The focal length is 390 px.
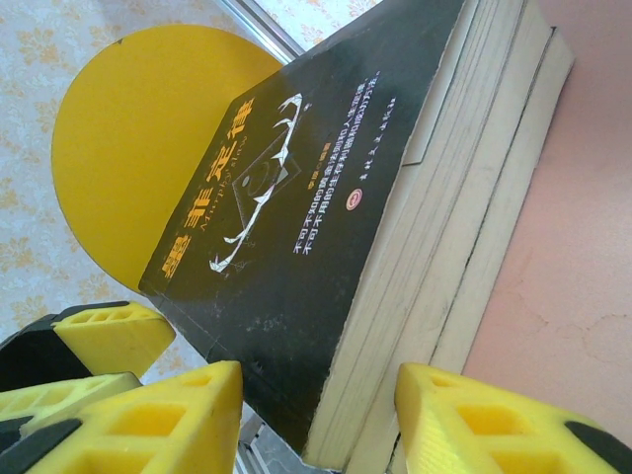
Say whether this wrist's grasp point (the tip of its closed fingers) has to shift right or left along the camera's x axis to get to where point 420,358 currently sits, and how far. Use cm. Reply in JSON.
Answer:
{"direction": "right", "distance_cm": 2.4}

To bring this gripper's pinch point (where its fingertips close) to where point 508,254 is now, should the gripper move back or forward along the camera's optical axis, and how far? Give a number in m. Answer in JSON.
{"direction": "forward", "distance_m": 0.022}

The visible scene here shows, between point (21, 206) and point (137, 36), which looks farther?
point (21, 206)

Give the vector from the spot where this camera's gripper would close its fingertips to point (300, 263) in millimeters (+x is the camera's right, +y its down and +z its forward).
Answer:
(-6, -27, 14)

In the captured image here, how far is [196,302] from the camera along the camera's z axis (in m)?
0.159

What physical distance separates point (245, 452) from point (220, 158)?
29.44 inches

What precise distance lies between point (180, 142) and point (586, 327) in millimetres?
248

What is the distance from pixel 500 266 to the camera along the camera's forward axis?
114mm

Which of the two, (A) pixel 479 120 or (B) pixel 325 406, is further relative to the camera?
(A) pixel 479 120

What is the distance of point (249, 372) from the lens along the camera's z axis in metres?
0.105

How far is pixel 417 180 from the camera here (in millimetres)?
91

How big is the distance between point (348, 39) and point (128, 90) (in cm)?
16.4

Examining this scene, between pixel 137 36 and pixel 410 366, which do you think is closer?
pixel 410 366

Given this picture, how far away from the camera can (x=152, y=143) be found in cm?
25.2

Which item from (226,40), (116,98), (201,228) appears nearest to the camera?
(201,228)

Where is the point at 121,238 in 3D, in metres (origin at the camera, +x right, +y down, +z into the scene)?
(-0.127, 0.003, 0.246)

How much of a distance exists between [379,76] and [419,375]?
0.280 feet

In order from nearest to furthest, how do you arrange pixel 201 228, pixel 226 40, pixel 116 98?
1. pixel 201 228
2. pixel 116 98
3. pixel 226 40

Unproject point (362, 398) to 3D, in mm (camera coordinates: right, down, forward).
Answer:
(9, 36, 85)

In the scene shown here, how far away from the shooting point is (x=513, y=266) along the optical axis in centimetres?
11.2

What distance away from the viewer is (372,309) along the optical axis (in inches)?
3.37

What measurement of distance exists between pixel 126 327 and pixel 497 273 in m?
0.190

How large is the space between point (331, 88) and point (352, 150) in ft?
0.143

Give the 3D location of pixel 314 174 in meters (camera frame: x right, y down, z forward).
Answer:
(-0.002, -0.019, 0.124)

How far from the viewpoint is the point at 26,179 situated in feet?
1.896

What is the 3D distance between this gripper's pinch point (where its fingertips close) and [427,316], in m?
0.030

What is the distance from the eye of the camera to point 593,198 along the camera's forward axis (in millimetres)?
104
